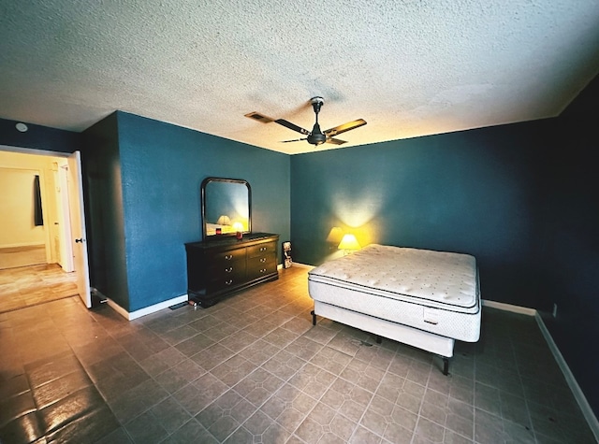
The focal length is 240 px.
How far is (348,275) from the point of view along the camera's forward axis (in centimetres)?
257

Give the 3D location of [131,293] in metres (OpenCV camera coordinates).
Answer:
(-2.15, 0.92, 3.02)

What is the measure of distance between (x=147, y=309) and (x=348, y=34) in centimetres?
373

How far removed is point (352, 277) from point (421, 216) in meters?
2.14

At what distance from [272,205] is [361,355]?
3.40 meters

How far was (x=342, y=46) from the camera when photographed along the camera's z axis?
1.62 m

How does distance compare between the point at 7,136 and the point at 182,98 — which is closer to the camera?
the point at 182,98

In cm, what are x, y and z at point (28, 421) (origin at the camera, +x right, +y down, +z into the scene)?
(-186, 137, 162)

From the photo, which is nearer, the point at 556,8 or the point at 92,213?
the point at 556,8

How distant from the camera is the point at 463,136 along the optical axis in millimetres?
3494

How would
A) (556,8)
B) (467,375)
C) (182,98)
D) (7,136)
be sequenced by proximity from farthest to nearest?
(7,136) → (182,98) → (467,375) → (556,8)

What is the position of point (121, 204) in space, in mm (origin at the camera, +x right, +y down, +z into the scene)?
(-2229, -222, 2949)

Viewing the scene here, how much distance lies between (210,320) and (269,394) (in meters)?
1.50

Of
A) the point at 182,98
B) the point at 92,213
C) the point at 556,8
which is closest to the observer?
the point at 556,8

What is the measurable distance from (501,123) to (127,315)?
556 cm

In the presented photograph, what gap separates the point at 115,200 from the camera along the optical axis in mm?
3070

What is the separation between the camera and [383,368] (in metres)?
2.15

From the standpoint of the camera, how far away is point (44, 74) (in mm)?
1971

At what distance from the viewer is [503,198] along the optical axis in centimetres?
328

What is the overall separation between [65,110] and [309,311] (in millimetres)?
3869

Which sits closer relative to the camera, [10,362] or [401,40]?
[401,40]

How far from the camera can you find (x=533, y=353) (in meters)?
2.34

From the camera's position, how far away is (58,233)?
538 centimetres
